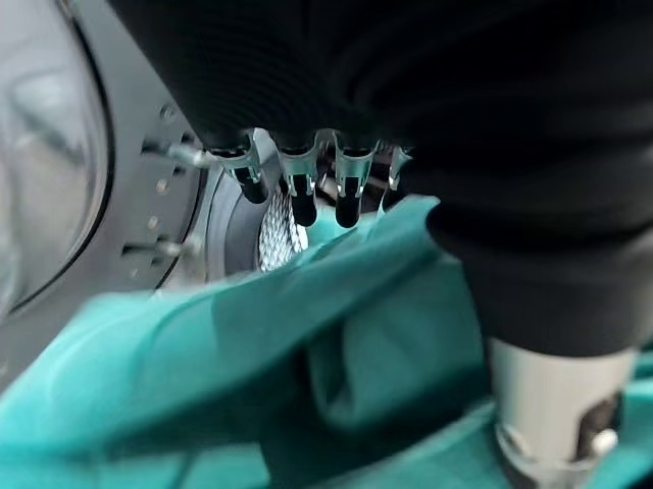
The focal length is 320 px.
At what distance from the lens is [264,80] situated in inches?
2.79

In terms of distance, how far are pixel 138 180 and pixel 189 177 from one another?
1.53 inches

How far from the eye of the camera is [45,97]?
0.18 m

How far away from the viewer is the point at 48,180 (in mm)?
201

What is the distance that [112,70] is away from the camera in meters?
0.19

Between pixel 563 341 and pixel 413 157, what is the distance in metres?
0.05

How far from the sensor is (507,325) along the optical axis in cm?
7.0

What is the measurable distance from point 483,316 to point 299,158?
0.09 m

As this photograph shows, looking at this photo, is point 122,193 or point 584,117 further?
point 122,193

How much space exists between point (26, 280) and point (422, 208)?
264 millimetres

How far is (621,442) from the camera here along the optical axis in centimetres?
8.8

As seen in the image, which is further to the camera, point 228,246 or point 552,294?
point 228,246

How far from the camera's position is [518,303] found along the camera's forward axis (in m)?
0.06

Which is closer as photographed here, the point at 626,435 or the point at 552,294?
the point at 552,294

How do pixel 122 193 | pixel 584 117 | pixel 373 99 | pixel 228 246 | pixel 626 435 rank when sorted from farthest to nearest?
pixel 228 246 → pixel 122 193 → pixel 626 435 → pixel 373 99 → pixel 584 117

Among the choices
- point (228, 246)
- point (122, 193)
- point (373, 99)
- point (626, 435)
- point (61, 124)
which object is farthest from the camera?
point (228, 246)

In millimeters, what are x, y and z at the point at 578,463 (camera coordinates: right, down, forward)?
(60, 49, 78)

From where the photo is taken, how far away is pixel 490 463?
90 millimetres

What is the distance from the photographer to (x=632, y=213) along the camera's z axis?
0.05m

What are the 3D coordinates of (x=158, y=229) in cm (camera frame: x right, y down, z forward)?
(-15.2, -2.9, 27.4)

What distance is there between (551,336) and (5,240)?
282 millimetres

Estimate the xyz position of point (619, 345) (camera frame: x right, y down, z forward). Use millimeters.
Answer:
(55, 16, 61)

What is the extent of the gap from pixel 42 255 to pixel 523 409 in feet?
0.93
